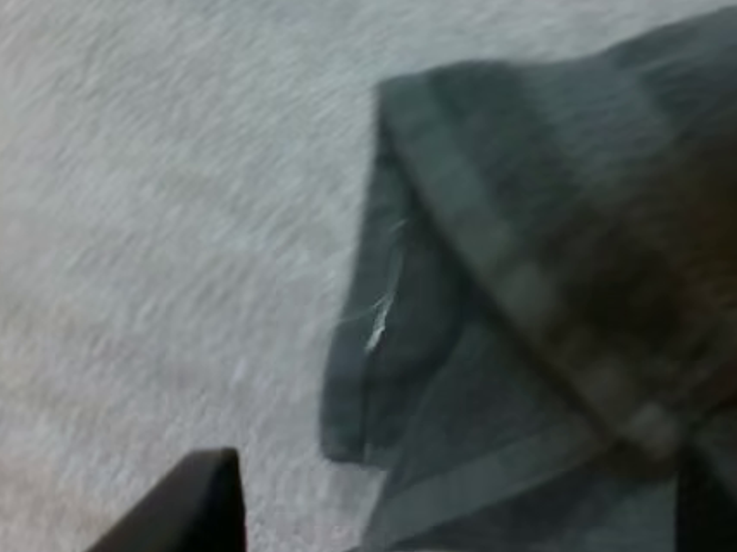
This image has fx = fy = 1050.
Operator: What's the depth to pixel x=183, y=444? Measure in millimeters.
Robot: Approx. 370mm.
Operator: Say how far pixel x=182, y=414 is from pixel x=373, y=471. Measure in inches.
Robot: Approx. 2.8in.
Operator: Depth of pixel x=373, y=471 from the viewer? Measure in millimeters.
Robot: Approx. 349mm.
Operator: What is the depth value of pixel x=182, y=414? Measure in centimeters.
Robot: Approx. 37.1cm.
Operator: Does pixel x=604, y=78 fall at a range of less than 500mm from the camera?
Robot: Yes.
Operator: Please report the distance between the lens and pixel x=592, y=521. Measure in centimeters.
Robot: Approx. 32.6cm.
